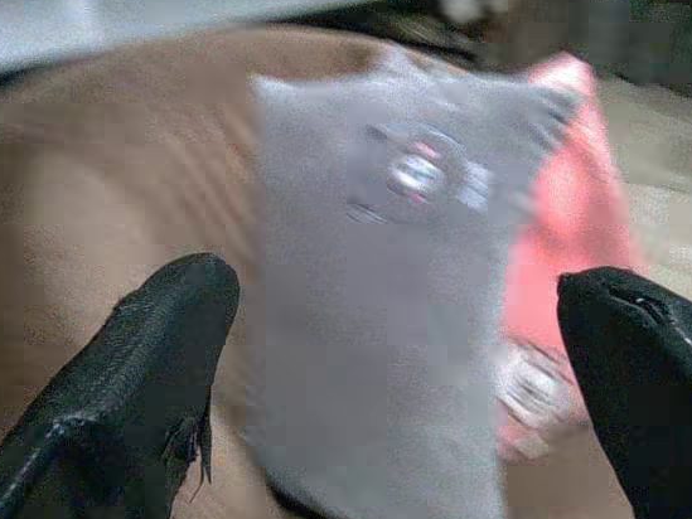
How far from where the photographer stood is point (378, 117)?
41.0 cm

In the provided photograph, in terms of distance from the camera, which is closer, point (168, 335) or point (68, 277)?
point (168, 335)

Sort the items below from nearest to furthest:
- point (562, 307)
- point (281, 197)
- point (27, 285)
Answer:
point (562, 307), point (27, 285), point (281, 197)

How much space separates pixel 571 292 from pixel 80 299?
1.179 feet

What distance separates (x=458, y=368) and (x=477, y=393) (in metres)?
0.031

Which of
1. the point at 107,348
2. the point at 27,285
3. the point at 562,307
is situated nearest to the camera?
the point at 107,348

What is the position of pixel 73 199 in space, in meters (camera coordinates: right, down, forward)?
(-0.233, -0.051, 0.439)

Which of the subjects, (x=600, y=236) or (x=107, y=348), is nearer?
(x=107, y=348)

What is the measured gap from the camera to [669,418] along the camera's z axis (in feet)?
0.227

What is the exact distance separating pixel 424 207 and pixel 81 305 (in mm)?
259

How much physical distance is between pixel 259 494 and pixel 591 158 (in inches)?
17.69

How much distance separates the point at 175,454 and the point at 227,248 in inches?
20.96

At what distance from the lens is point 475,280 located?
1.307 ft

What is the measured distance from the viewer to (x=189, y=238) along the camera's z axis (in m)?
0.547

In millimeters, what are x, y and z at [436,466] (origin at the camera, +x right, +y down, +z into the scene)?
(78, 178, 444)

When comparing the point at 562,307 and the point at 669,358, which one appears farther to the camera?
the point at 562,307

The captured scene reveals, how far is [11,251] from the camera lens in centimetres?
37.3

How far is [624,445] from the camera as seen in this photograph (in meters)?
0.079

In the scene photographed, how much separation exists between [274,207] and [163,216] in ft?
0.495

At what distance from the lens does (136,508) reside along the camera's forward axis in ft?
0.226

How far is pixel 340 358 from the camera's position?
0.433 metres

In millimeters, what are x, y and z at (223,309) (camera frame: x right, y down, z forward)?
(-22, 9, 94)

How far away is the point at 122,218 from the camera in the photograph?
18.63 inches
